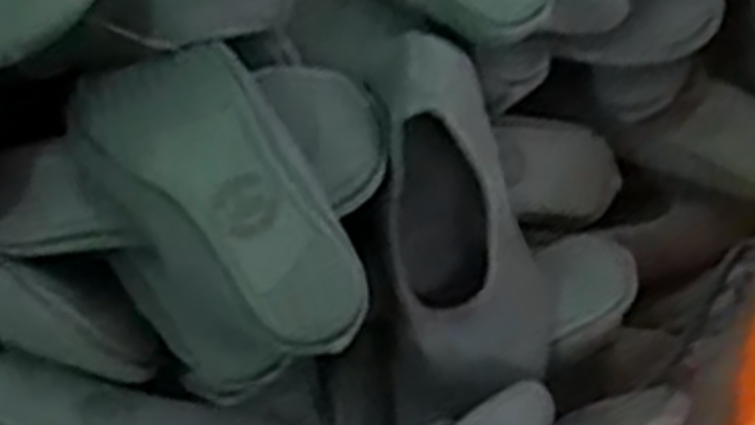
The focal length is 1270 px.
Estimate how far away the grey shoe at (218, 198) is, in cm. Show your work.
Edge pixels: (127, 66), (280, 371)
Actual size across the line of sight ~ 19.4 cm
Apparent size = sqrt((280 - 127)**2 + (371 - 66)**2) = 341 px
Depth = focal length * actual size / apparent size = 1270 * 19.4 / 341 = 72.3 cm
